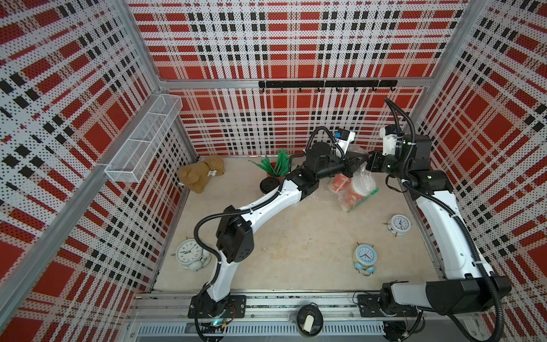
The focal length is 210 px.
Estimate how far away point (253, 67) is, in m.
0.875
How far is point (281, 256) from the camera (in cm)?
87.5
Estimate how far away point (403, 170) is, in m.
0.521
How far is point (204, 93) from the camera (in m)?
0.970
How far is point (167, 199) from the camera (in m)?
1.001
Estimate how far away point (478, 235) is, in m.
0.725
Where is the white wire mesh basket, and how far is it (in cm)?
(135, 156), 71.6 cm
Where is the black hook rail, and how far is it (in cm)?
(373, 83), 89.3 cm
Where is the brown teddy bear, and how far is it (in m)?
(195, 175), 0.985 m
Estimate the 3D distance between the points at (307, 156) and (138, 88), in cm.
72.5
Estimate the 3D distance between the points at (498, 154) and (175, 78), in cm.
122.4
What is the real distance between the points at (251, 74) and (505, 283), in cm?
98.7
